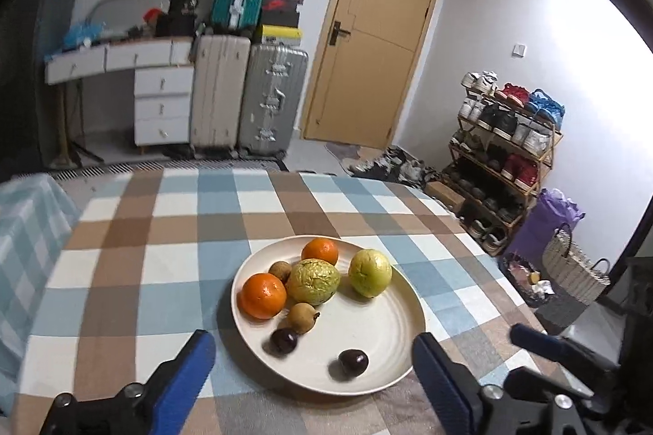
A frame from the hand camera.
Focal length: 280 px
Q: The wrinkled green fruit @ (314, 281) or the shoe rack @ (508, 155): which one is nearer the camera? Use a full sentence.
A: Between the shoe rack @ (508, 155) and the wrinkled green fruit @ (314, 281), the nearer to the camera turns out to be the wrinkled green fruit.
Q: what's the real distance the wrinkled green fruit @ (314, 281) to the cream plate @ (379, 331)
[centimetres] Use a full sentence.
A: A string stretched from the wrinkled green fruit @ (314, 281) to the cream plate @ (379, 331) would measure 8.9 centimetres.
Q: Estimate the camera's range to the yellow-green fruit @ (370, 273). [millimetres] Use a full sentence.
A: Seen from the camera, the yellow-green fruit @ (370, 273) lies at a depth of 283 millimetres.
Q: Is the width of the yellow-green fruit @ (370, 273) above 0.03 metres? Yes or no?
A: Yes.
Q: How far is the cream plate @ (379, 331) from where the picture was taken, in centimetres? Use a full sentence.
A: The cream plate @ (379, 331) lies at roughly 27.5 centimetres from the camera.
